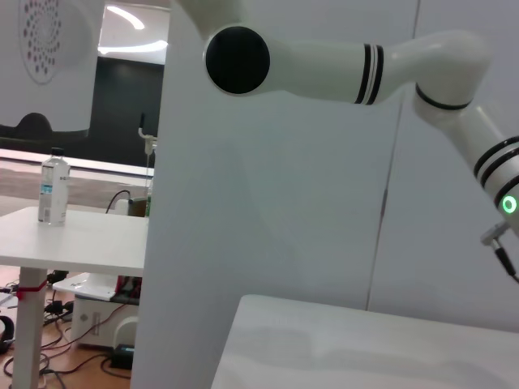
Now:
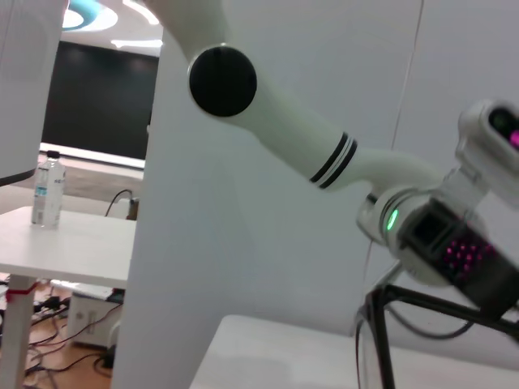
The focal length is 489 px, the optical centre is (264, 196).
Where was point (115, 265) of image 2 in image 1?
[128, 254]
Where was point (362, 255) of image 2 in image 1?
[373, 230]
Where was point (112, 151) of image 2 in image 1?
[101, 158]
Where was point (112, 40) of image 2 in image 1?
[96, 47]
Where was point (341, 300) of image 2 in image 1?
[354, 275]
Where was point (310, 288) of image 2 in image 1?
[324, 265]
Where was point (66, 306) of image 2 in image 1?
[68, 310]
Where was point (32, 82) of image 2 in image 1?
[86, 42]
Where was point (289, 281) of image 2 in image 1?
[303, 259]
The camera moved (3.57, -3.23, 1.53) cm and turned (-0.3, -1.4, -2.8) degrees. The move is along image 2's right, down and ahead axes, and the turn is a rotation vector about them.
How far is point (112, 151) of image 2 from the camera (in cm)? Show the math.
Same point in image 1: (101, 158)
Lens distortion: small
Without the rotation = (101, 158) rotated by (0.3, 1.4, 2.8) degrees = (116, 148)
Disparity in x = 116 - 112 = 4 px, too small to triangulate
Depth by eye ≈ 461.0 cm
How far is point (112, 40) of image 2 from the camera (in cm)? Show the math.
Same point in image 1: (96, 47)
Lens distortion: small
Without the rotation = (96, 47) rotated by (0.3, 1.4, 2.8) degrees = (116, 38)
Disparity in x = 116 - 112 = 4 px, too small to triangulate
Depth by eye ≈ 425.8 cm
